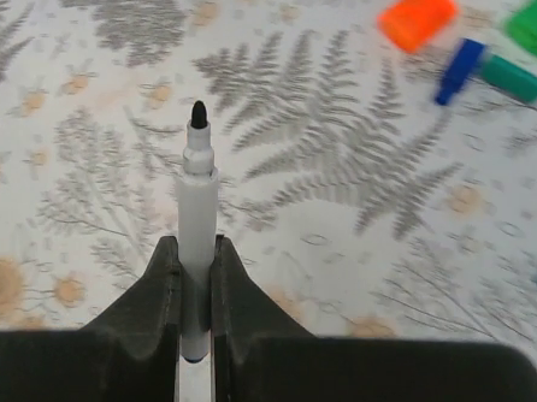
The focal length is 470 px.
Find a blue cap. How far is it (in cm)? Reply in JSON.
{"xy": [464, 63], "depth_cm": 23.1}
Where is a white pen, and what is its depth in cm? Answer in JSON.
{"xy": [196, 185], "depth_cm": 10.7}
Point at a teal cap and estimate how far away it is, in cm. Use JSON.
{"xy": [501, 74], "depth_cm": 22.8}
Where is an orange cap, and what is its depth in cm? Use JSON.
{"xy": [426, 9], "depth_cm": 24.1}
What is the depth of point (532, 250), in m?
0.216
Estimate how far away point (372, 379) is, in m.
0.033
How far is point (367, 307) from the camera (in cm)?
23.2
